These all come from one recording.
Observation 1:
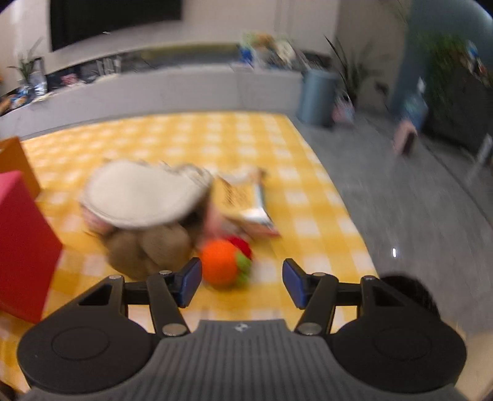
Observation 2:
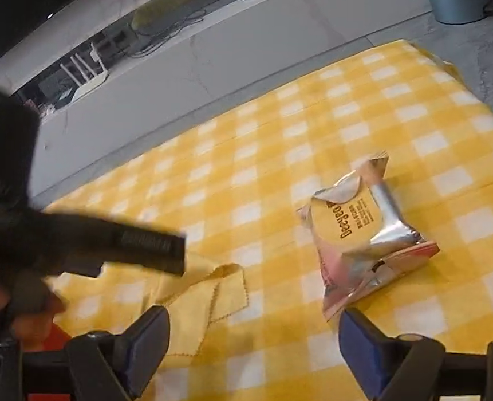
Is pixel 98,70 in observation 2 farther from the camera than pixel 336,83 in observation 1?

yes

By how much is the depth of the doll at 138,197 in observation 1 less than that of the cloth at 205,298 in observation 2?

14.3 cm

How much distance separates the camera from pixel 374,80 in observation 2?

47.9 cm

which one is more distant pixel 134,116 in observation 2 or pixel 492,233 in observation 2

pixel 134,116 in observation 2

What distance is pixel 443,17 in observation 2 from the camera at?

140.3 cm

